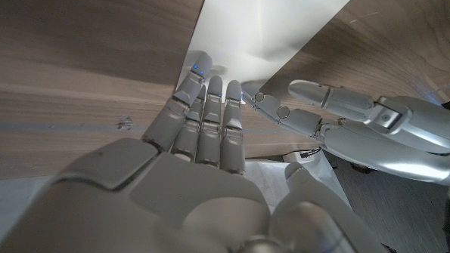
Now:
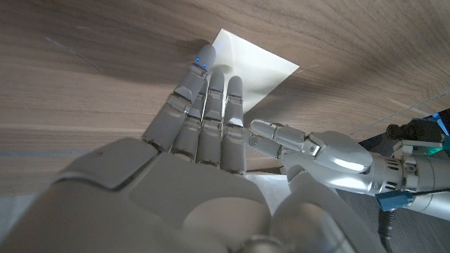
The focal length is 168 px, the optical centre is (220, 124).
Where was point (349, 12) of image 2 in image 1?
out of view
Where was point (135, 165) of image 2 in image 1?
on the gripper
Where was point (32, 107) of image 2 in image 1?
out of view
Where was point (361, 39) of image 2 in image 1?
out of view
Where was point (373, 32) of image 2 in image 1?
out of view
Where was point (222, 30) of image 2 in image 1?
out of view
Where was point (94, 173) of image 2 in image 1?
on the gripper
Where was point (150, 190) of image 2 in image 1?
on the gripper
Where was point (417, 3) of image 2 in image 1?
out of view
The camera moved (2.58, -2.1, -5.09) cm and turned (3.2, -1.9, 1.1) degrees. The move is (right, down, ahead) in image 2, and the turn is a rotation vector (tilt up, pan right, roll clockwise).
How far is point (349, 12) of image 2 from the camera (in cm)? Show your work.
Match in image 1: out of view, so can't triangulate
Depth by eye ≈ 14.8 cm
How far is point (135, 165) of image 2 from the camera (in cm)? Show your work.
Match in image 1: it moves with the camera, so can't triangulate
Depth by eye ≈ 6.0 cm
